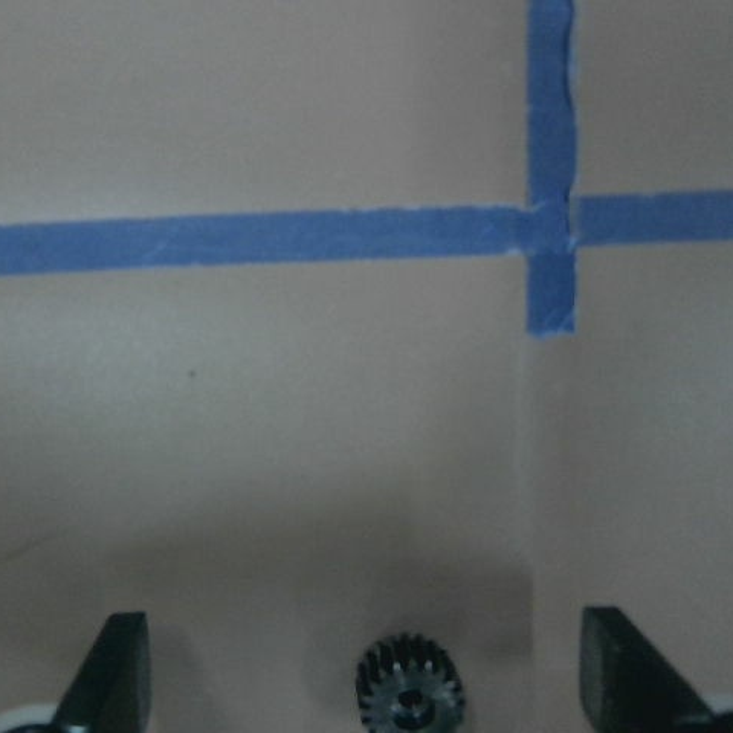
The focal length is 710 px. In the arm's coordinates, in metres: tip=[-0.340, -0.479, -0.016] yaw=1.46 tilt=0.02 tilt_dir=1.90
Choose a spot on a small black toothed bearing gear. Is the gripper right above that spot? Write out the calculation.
Small black toothed bearing gear: pixel (408, 683)
Where the gripper would land: (359, 623)
Gap right in the picture ≈ 0.009 m
Gap up in the picture ≈ -0.006 m
Picture right, in the arm's axes = (cos(yaw), sin(yaw)) = (cos(1.46), sin(1.46)) = (0.111, 0.994)
Picture up, in the arm's axes = (-sin(yaw), cos(yaw)) = (-0.994, 0.111)
Move = gap right * picture right + gap up * picture up = 0.009 * (0.111, 0.994) + (-0.006) * (-0.994, 0.111) = (0.007, 0.008) m
Goal = tip + move = (-0.340, -0.479) + (0.007, 0.008) = (-0.333, -0.471) m
Distance to move = sqrt(0.007^2 + 0.008^2) = 0.011 m
Lined up (within 0.02 m)? 0.011 < 0.02, so yes
